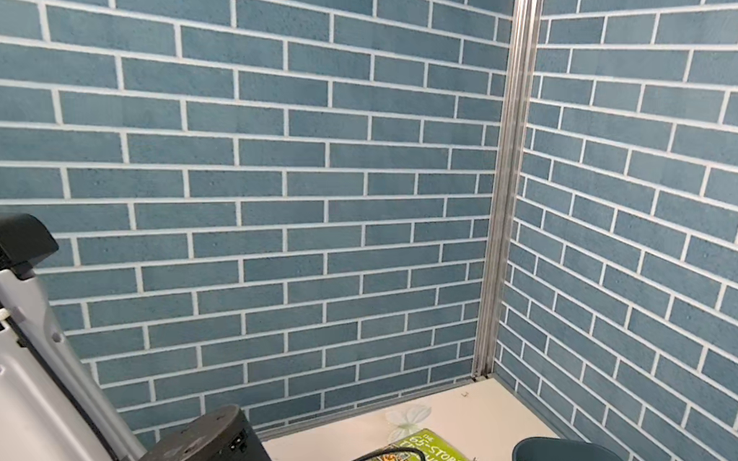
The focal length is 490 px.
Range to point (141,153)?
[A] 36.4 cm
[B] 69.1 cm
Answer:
B
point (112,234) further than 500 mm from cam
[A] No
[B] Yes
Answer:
B
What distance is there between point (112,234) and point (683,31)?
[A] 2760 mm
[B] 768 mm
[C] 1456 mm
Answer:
B
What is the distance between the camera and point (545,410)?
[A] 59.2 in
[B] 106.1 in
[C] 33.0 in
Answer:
C
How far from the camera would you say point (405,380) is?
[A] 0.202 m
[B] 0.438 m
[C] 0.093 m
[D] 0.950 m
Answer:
D
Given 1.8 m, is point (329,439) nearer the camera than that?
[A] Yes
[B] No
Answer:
A
